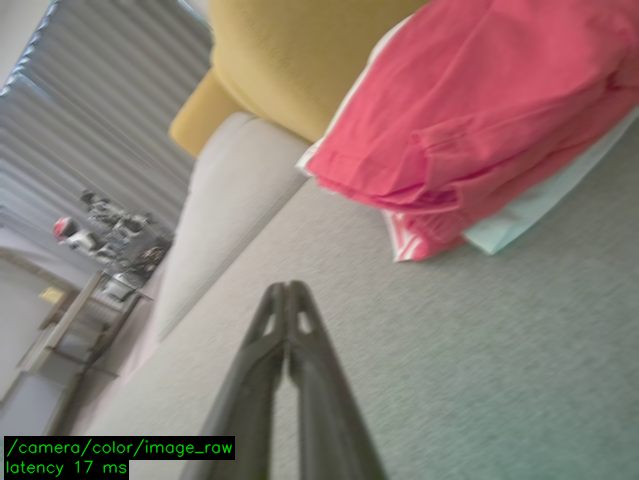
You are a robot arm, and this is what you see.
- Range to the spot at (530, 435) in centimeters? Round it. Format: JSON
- {"estimate_cm": 12}
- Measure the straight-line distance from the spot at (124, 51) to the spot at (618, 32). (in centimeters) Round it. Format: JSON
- {"estimate_cm": 394}
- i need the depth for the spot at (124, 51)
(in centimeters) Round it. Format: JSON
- {"estimate_cm": 307}
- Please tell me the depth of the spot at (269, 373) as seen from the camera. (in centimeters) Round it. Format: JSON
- {"estimate_cm": 7}
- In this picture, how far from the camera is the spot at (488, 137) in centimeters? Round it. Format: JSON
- {"estimate_cm": 15}
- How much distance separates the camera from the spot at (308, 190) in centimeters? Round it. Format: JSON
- {"estimate_cm": 41}
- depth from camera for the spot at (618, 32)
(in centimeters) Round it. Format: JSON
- {"estimate_cm": 14}
